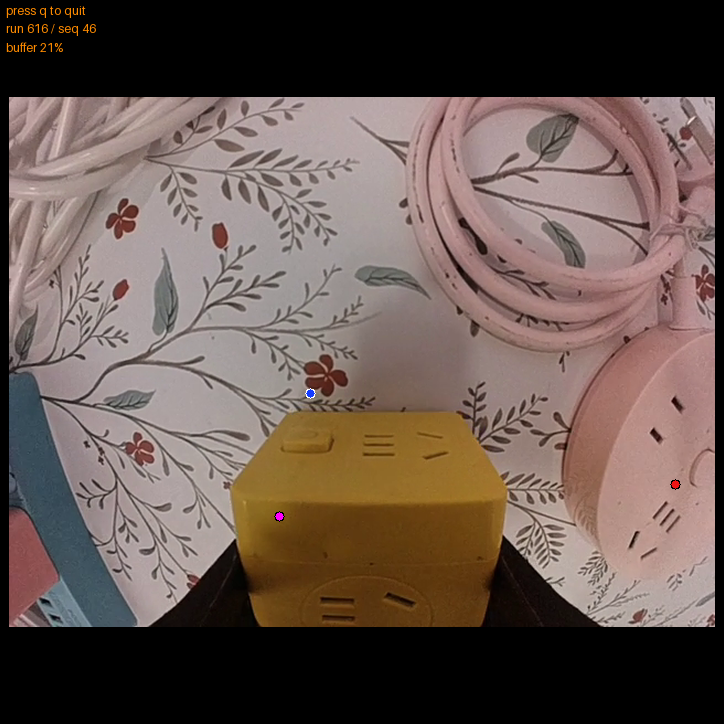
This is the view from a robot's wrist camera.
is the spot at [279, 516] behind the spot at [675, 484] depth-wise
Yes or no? No
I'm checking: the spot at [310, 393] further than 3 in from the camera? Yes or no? Yes
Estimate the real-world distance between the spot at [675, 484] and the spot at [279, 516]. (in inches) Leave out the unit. 5.1
